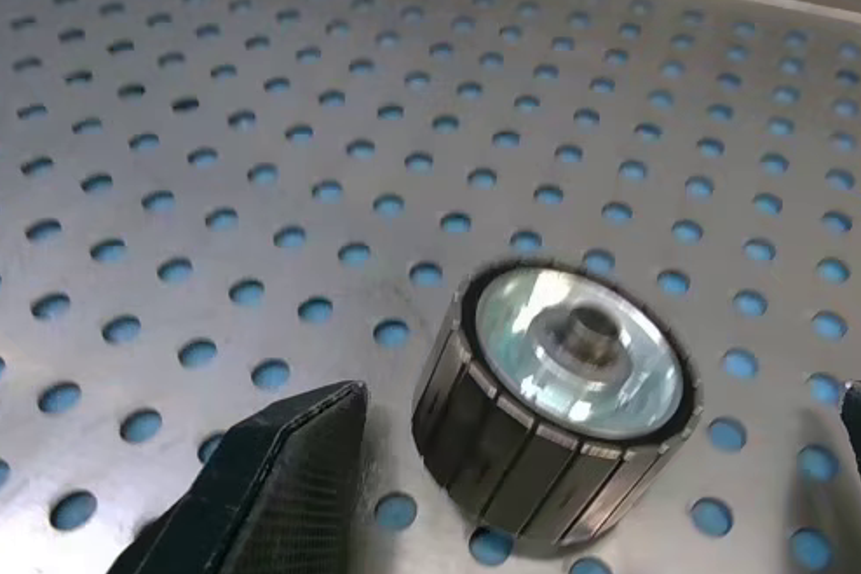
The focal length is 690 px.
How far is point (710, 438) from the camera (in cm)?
11.5
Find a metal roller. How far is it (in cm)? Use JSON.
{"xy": [560, 395], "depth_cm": 8.7}
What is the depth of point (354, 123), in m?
0.161
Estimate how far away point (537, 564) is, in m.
0.101
